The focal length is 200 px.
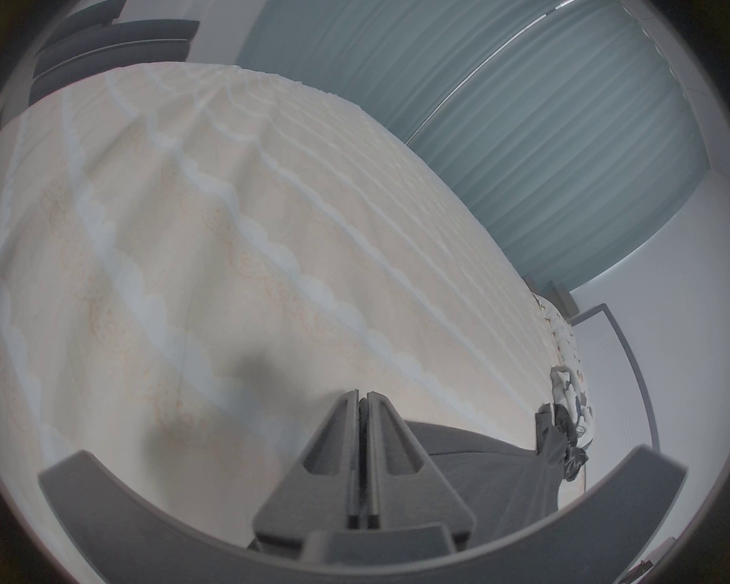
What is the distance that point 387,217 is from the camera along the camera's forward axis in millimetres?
239

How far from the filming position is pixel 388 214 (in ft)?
0.803

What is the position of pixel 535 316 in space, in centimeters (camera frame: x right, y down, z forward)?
(72.9, 10.5, 70.4)

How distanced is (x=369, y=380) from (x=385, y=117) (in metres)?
1.399

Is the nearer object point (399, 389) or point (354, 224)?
point (399, 389)

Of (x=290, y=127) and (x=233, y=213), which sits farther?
(x=290, y=127)

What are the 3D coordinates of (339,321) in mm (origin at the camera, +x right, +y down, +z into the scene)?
(-16, 18, 125)

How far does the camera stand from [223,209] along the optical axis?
10.4 centimetres

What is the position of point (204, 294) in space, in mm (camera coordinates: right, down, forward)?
(-77, 1, 81)

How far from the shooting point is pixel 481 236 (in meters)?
0.668

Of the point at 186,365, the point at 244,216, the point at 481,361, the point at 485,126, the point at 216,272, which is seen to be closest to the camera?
the point at 186,365

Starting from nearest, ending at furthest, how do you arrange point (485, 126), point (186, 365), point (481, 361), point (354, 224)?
1. point (186, 365)
2. point (354, 224)
3. point (481, 361)
4. point (485, 126)

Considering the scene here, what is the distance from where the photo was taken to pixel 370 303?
5.88 inches

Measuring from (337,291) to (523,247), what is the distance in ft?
5.086

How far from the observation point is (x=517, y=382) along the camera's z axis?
267 mm

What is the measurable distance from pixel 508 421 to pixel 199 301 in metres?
0.332

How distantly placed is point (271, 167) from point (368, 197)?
121 millimetres

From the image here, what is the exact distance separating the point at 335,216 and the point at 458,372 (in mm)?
187

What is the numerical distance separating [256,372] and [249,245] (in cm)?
7.3

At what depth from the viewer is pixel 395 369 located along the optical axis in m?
0.134

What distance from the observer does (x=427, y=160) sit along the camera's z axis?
106.7cm

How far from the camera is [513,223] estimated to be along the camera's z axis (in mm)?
1102

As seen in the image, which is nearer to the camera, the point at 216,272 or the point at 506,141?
the point at 216,272
